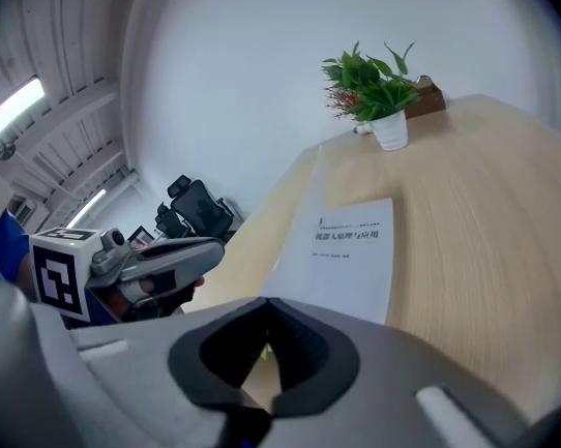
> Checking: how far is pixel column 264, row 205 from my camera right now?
Somewhere near 59 centimetres.
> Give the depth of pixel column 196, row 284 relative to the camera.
Estimated at 17 centimetres.
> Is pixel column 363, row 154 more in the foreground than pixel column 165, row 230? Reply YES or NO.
YES
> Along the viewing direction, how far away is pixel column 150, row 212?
Approximately 370 centimetres.
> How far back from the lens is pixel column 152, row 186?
Maybe 305 centimetres.
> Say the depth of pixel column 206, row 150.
Close to 135 centimetres.
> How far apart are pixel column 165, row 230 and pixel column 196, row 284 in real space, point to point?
That's roughly 381 centimetres.
